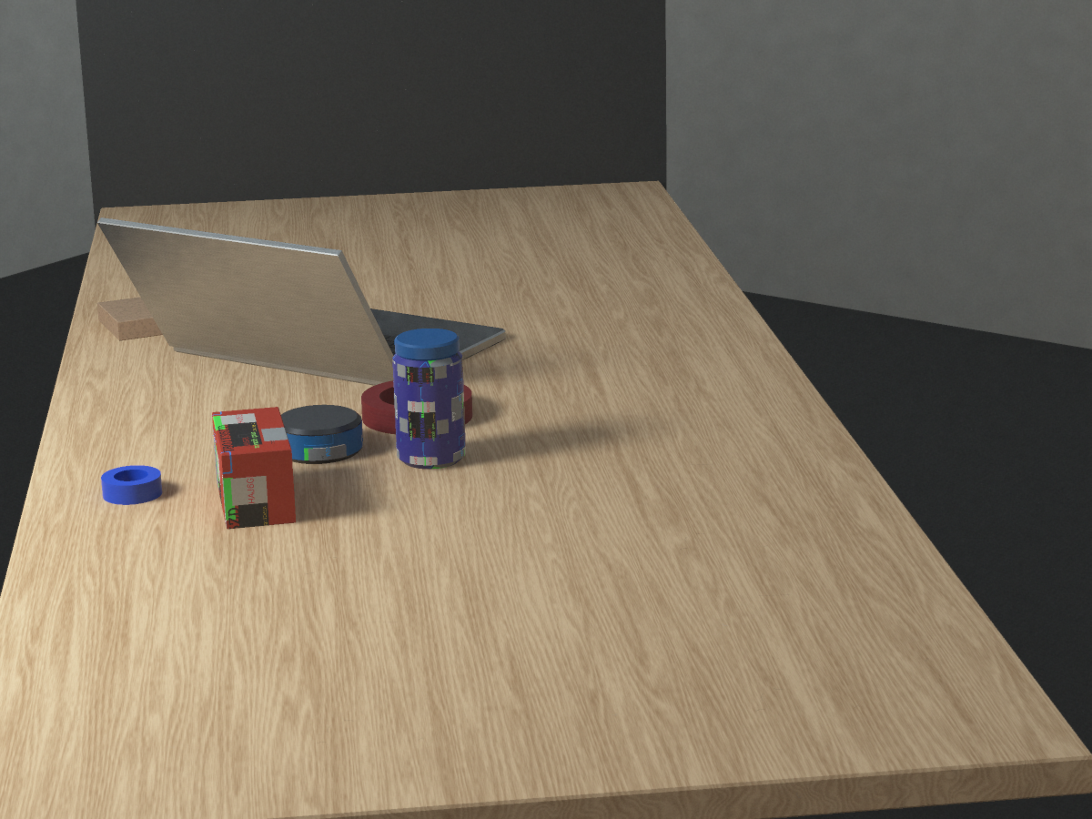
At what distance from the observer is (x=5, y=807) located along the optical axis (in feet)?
5.25

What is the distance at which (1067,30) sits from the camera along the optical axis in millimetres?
5350

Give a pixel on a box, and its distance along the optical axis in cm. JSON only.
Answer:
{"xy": [254, 468], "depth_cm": 207.8}

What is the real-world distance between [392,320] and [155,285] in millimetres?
289

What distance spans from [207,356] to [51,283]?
12.614 feet

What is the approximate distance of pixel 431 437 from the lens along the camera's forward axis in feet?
7.26

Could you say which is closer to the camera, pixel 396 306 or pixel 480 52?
pixel 396 306

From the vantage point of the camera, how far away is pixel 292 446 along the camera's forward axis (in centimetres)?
224.7

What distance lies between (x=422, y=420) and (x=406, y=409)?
0.02m

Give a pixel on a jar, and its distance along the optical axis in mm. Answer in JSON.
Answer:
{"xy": [429, 399], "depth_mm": 2201}

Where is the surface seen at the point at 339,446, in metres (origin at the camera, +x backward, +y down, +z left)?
(-2.248, 0.036, 0.199)

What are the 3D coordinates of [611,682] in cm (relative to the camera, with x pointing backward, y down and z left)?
(-176.9, 20.8, -4.9)

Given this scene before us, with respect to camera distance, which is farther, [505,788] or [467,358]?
[467,358]

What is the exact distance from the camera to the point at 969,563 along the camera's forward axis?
428.7cm

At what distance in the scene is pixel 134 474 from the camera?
219.2 cm

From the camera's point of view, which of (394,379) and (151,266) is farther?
(151,266)

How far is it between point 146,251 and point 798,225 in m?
3.62

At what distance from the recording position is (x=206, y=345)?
257.7cm

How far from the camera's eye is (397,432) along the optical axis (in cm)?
223.5
